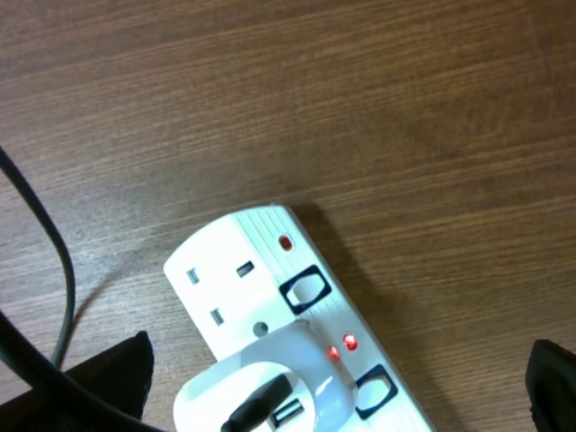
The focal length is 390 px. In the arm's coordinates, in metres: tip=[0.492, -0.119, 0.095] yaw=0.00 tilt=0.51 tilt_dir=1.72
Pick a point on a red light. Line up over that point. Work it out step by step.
Red light: at (351, 342)
Where the gripper would land: (357, 305)
Error right in the image ≈ -0.002 m
Error up in the image ≈ -0.016 m
Image right, in the arm's axes = (cos(yaw), sin(yaw)) = (cos(0.00), sin(0.00)) = (1.000, 0.000)
Image up, in the arm's axes = (-sin(yaw), cos(yaw)) = (0.000, 1.000)
Move = error right × image right + error up × image up = -0.002 × (1.000, 0.000) + (-0.016) × (0.000, 1.000) = (-0.002, -0.016) m
Target = tip + move = (0.492, -0.119) + (-0.002, -0.016) = (0.490, -0.135) m
Length of the move = √((-0.002)² + (-0.016)²) = 0.016 m
Lined up before the move (within 0.02 m)? 0.016 < 0.02, so yes
